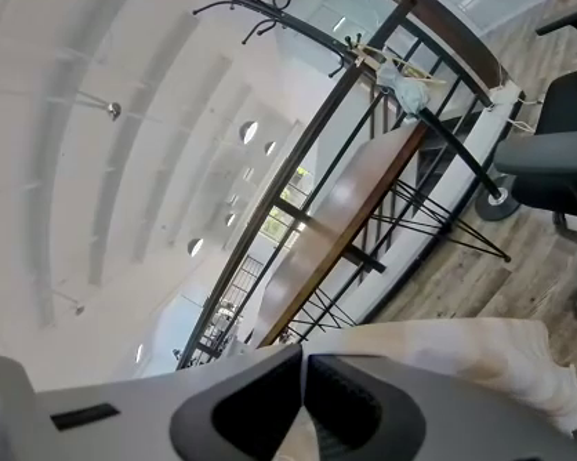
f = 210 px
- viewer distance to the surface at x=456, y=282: 88.5 centimetres
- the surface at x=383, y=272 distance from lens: 138.2 centimetres
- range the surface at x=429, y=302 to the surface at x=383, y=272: 43.1 centimetres
